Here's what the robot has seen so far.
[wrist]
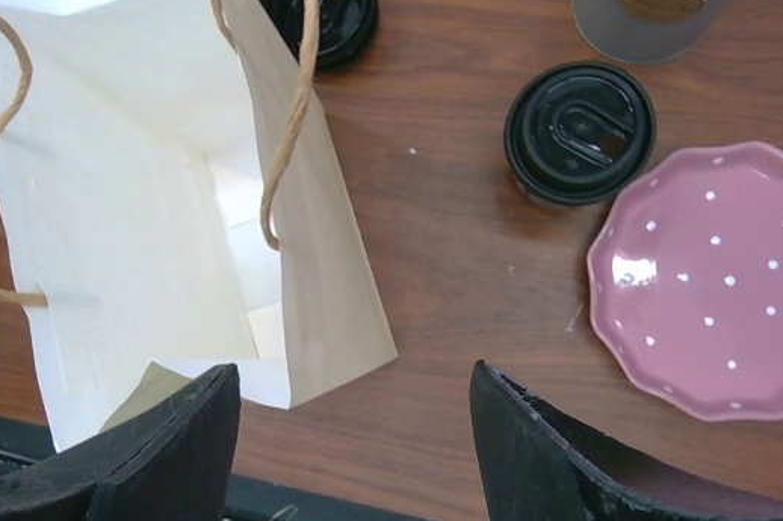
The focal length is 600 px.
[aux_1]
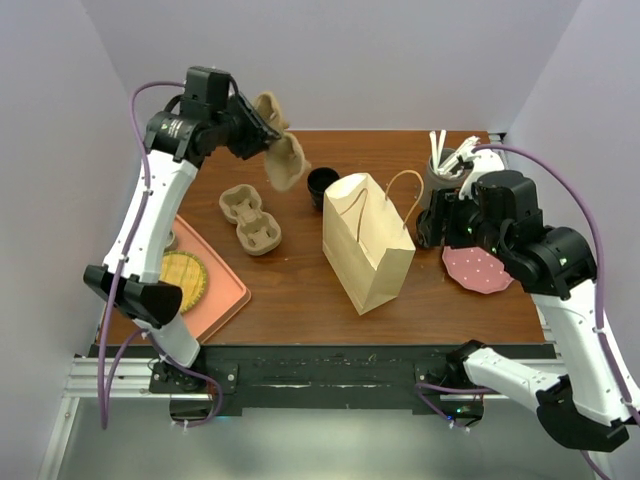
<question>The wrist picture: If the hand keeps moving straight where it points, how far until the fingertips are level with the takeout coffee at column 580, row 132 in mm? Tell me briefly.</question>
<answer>226 millimetres more.</answer>
